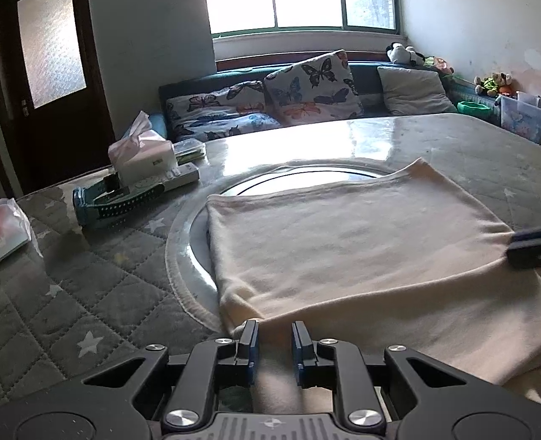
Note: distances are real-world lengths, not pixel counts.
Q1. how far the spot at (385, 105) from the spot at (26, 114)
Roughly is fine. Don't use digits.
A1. two hundred seventy-seven centimetres

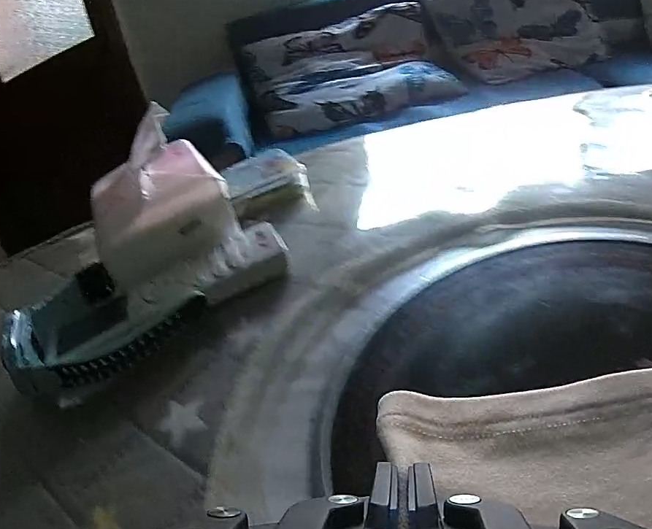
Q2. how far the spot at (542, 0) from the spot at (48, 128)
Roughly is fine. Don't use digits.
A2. two hundred centimetres

